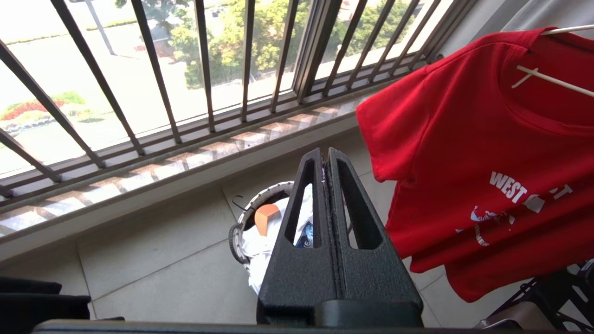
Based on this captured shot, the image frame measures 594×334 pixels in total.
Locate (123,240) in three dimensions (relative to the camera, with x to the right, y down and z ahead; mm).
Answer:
(-735, 295, 1267)

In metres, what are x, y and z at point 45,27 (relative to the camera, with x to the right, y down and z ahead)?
(-0.585, -0.331, 0.695)

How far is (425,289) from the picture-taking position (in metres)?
1.392

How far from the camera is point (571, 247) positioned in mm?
467

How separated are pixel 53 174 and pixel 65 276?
16.70 inches

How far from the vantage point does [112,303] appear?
1149 millimetres

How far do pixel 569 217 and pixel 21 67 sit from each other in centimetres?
117.4

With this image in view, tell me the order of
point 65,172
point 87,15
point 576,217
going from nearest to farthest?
point 576,217
point 87,15
point 65,172

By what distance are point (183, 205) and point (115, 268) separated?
36.1 centimetres

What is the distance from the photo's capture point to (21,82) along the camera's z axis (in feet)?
2.524

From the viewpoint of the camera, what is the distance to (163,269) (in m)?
1.235

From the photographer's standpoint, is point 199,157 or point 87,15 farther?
point 199,157

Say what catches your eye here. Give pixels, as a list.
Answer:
- laundry basket [236, 231]
- garment [463, 139]

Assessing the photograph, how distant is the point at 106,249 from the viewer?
124.0 cm

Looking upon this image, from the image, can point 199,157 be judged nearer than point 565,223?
No

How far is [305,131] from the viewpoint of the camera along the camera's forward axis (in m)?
1.409

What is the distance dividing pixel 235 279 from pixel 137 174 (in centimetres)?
57.8

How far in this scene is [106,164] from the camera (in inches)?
43.77
